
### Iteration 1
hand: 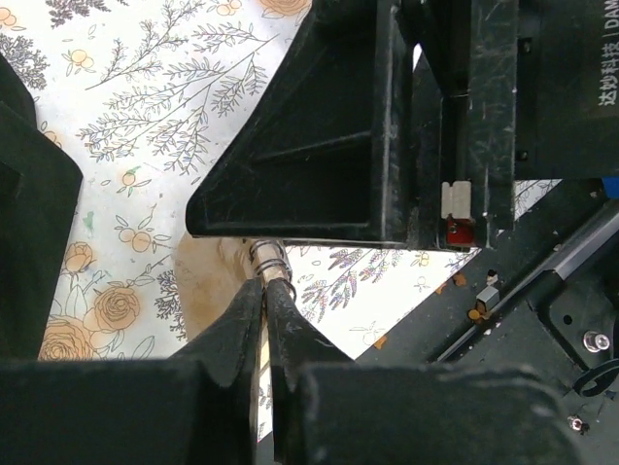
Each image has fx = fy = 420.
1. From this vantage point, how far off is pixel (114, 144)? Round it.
0.26 m
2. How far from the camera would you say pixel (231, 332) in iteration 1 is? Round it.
0.09 m

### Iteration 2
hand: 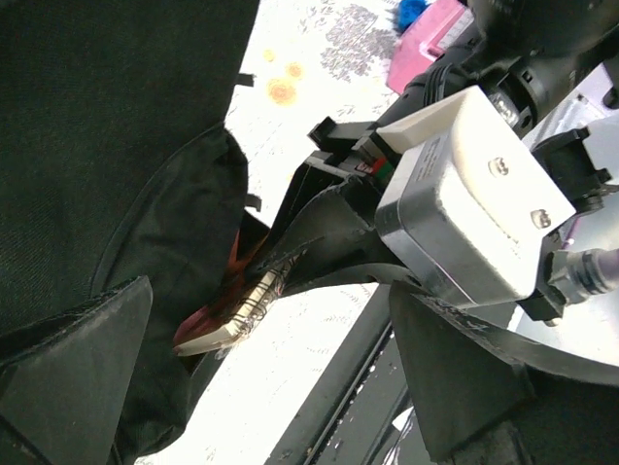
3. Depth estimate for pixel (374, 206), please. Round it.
0.16 m
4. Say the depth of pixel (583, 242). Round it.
0.62 m
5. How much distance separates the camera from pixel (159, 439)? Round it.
0.20 m
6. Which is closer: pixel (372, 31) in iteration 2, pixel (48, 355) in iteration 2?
Pixel (48, 355) in iteration 2
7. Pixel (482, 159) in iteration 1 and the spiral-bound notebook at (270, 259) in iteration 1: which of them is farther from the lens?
The spiral-bound notebook at (270, 259) in iteration 1
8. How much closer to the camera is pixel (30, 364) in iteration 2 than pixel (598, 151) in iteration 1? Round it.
0.04 m
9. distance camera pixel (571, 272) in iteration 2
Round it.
0.12 m
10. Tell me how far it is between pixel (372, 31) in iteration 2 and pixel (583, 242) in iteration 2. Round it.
0.43 m
